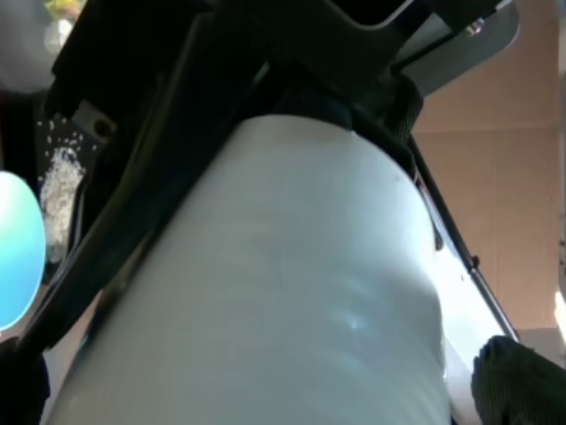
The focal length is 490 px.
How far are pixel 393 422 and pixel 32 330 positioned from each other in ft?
0.22

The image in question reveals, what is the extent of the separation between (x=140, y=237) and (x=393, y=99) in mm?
141

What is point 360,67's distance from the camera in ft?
0.40

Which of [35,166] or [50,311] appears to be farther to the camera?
[35,166]

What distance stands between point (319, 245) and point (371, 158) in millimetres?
32

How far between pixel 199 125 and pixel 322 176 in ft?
0.09

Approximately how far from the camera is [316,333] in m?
0.07

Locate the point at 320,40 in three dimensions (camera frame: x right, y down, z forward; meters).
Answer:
(0.009, -0.041, 0.117)

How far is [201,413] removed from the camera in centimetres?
5.8

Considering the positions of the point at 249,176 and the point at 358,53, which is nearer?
the point at 249,176

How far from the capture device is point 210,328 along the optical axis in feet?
0.22

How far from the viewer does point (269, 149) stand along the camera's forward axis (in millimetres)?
96

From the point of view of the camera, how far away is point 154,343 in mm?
66

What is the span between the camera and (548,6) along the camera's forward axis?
0.86 meters

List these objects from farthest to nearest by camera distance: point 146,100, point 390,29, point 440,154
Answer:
point 440,154
point 146,100
point 390,29

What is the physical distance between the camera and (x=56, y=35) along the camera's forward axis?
489 millimetres

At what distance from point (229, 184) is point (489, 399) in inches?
2.43

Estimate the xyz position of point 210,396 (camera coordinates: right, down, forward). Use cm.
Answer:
(-0.9, 2.2, 6.0)

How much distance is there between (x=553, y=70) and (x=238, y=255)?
0.95 m

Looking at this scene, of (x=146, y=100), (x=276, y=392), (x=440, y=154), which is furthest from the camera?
(x=440, y=154)

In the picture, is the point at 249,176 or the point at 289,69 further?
the point at 289,69

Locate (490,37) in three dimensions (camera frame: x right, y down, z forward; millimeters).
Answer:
(80, -67, 191)

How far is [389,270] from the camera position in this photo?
0.291 feet
